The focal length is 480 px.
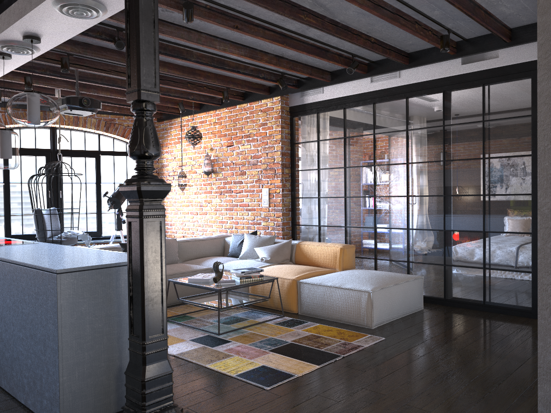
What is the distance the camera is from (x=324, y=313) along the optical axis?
4629 millimetres

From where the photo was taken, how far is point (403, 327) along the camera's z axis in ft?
14.2

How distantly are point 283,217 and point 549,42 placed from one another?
18.1ft

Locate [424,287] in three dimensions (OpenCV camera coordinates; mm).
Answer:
(1668, 870, 5330)

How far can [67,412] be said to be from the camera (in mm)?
2433

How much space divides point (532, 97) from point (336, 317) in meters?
2.80

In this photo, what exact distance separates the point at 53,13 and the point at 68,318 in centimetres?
200

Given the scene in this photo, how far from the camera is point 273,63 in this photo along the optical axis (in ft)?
16.7

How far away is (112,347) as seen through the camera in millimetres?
2610

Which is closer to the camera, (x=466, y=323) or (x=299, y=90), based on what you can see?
(x=466, y=323)

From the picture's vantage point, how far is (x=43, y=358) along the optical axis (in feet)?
8.32

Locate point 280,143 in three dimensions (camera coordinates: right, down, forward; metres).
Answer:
(0.06, -0.90, 6.50)

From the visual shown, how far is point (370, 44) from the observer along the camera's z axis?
456 centimetres

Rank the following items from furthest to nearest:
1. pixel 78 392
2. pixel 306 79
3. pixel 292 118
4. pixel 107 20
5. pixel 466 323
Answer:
pixel 292 118 → pixel 306 79 → pixel 466 323 → pixel 107 20 → pixel 78 392

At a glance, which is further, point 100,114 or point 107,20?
point 100,114

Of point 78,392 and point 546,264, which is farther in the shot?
point 78,392

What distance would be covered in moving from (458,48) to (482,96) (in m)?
0.55

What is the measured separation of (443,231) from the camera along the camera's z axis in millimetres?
5149

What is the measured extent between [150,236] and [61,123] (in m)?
6.17

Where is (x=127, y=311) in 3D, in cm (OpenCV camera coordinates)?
(-83, 57, 267)

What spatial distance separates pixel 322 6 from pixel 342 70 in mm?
1905

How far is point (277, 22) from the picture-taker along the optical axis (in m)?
4.19

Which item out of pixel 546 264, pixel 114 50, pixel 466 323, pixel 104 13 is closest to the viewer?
pixel 546 264
